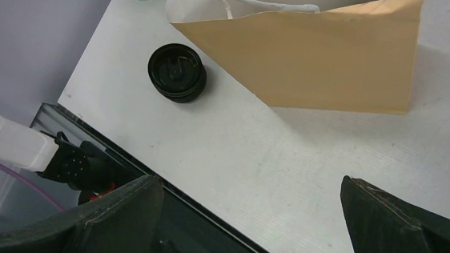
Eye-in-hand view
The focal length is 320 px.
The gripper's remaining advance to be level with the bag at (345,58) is 15 cm.
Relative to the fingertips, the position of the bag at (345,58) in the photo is higher.
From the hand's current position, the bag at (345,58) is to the right.
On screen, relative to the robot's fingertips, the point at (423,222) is lower.
